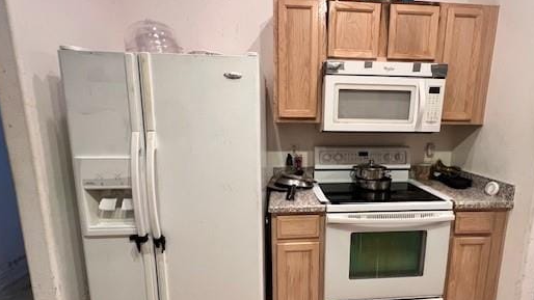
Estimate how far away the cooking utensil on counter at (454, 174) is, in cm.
231.1
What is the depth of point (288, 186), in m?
2.00
